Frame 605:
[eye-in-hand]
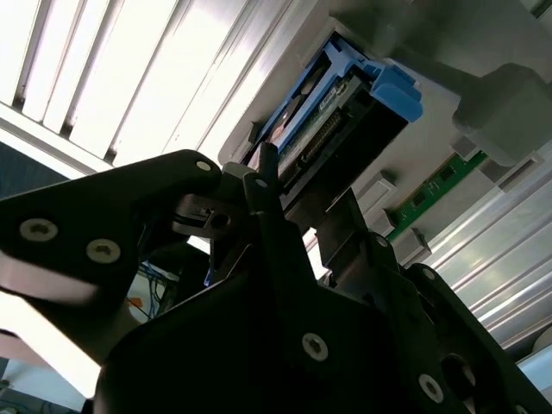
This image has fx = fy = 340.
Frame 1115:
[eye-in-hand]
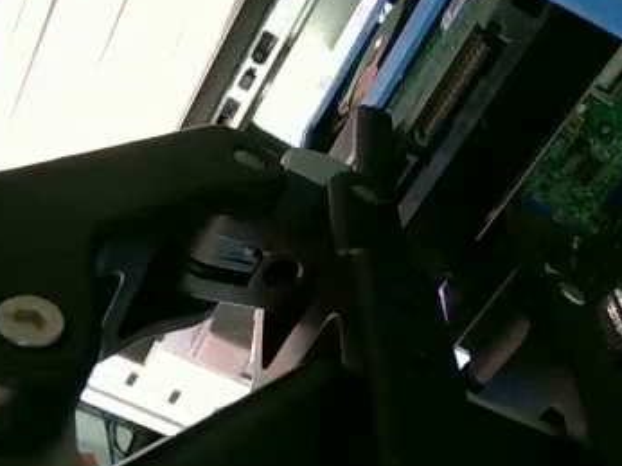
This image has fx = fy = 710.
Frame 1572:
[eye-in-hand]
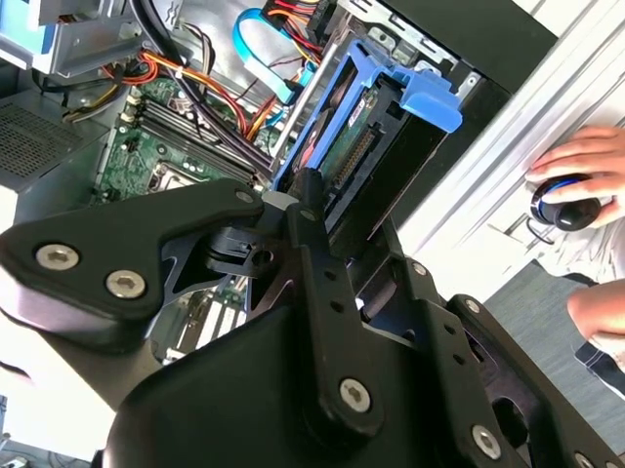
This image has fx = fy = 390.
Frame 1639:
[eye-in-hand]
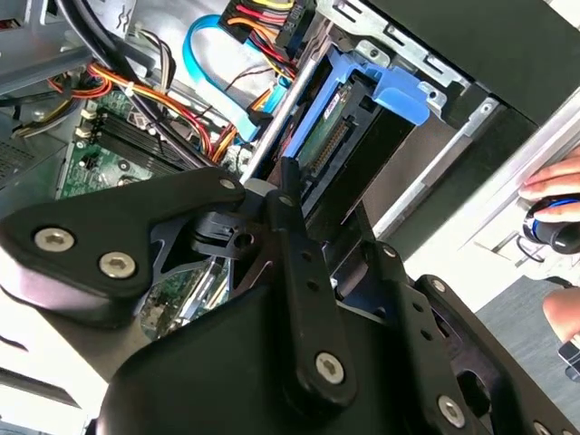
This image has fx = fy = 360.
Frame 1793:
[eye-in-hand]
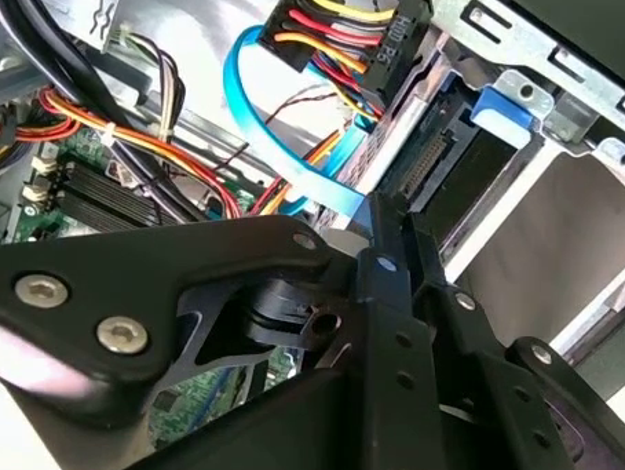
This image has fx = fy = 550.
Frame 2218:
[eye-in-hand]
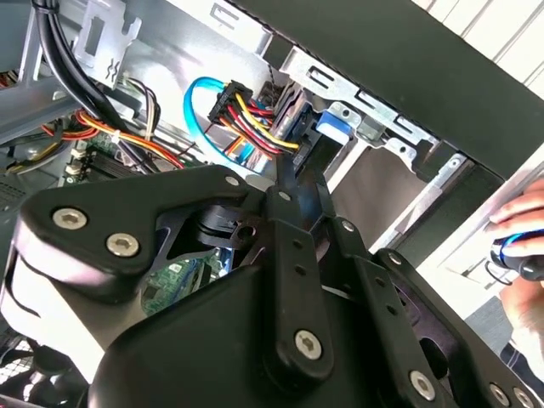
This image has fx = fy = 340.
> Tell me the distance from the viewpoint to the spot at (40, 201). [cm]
7.0 cm
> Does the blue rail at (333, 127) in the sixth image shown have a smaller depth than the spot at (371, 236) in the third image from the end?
No
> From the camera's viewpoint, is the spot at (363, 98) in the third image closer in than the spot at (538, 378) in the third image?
No
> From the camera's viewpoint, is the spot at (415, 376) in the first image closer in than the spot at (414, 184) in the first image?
Yes
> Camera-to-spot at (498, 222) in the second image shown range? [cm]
13.5 cm
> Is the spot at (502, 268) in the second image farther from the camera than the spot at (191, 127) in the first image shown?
No
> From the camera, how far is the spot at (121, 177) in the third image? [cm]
44.1 cm
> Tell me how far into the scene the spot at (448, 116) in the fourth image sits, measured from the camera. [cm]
17.1 cm
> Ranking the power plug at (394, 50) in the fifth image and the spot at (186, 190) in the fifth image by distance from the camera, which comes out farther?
The spot at (186, 190) in the fifth image
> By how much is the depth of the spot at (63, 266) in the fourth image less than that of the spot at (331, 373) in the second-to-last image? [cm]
2.5 cm
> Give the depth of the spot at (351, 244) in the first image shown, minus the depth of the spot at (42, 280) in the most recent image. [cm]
5.3 cm
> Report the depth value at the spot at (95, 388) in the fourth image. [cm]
6.1 cm
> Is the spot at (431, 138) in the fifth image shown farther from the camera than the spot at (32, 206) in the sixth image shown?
Yes
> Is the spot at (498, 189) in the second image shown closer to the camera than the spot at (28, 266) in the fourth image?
No
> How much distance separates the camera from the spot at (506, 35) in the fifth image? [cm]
12.9 cm
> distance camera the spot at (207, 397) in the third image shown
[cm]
6.1 cm
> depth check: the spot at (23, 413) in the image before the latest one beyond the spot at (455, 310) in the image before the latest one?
No
